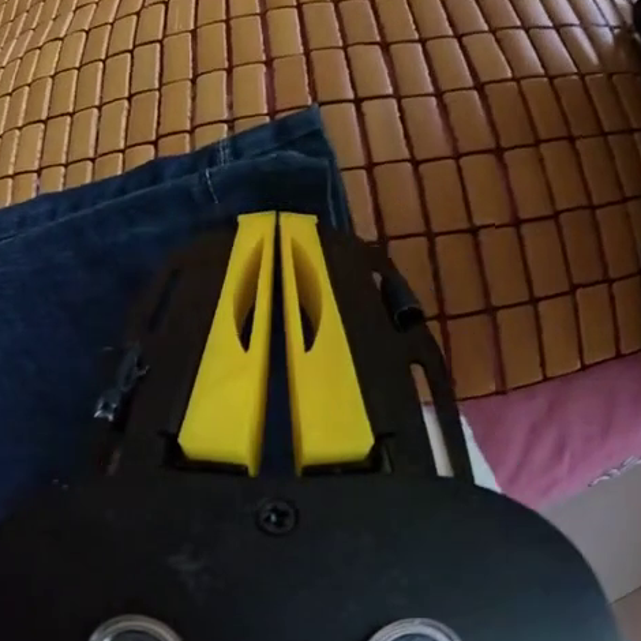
How much farther off is the spot at 614,293 than the spot at 445,542 (cm)?
Estimated 19.0 centimetres.
Work out how far the spot at 347,52 is from the camera's viewpoint. Measure in cm.
Close to 25.6 centimetres.
Say the depth of the spot at 557,403. Measure in cm.
25.1 centimetres from the camera.
Give me the range from the camera to the spot at 116,153. Measure in cm.
Around 27.0 centimetres.
what depth is the spot at 516,164 at
Measure in cm.
The depth is 24.7 centimetres.
What is the depth value of the spot at 360,72 (cm)?
25.5 centimetres or so.
How much distance lies between the spot at 116,153 and the spot at 557,403, point to point (cm)?
That's roughly 39.7 centimetres.
